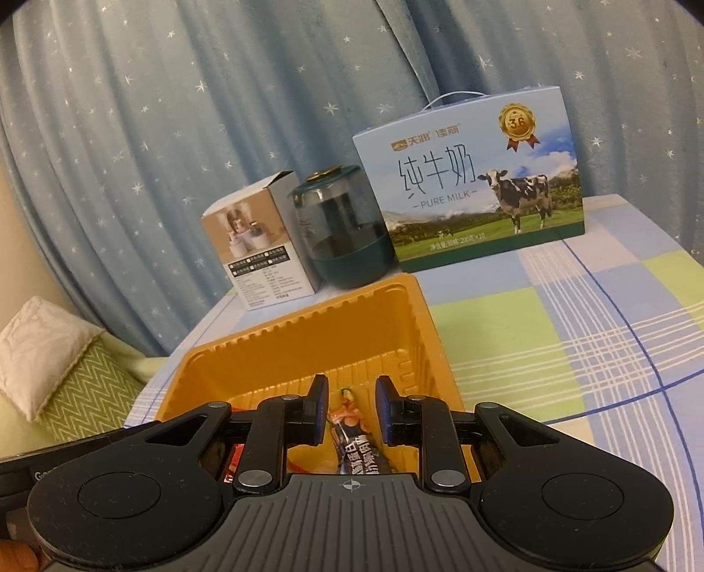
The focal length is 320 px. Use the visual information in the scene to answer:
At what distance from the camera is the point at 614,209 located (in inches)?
14.96

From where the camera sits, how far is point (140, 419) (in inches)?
15.39

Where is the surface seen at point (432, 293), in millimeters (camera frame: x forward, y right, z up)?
(395, 99, 13)

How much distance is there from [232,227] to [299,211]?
120 mm

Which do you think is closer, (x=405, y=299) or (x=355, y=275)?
(x=405, y=299)

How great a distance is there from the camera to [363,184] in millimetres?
421

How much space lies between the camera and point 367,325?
0.32 meters

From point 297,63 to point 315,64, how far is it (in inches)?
1.53

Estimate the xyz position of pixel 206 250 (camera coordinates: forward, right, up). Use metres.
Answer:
(0.809, -0.386, 0.144)

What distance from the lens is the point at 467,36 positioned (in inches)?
15.03

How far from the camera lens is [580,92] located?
1.266 ft

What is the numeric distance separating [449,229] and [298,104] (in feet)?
1.40

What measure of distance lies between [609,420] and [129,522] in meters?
0.27

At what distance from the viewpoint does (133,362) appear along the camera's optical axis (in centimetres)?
103.7

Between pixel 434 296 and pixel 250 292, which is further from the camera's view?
pixel 250 292

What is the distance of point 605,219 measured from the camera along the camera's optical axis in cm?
36.9

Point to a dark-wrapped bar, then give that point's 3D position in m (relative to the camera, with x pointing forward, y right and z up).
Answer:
[352, 440], at (0.229, 0.001, -0.101)

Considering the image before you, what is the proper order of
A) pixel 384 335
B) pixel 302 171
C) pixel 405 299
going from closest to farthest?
pixel 405 299 < pixel 384 335 < pixel 302 171
